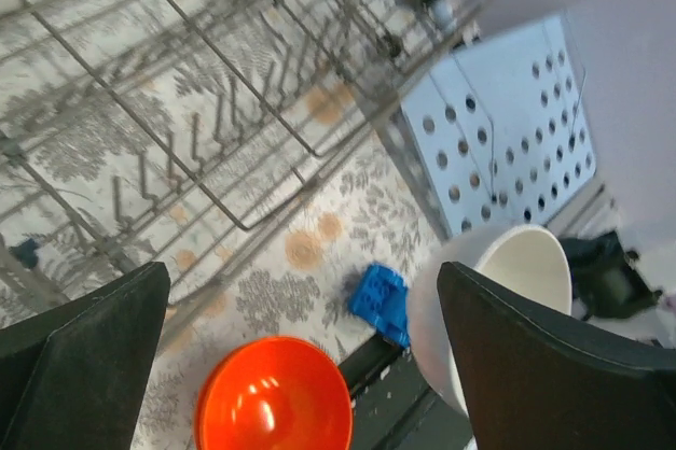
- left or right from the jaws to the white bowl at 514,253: Right
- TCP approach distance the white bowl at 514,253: 8.9cm
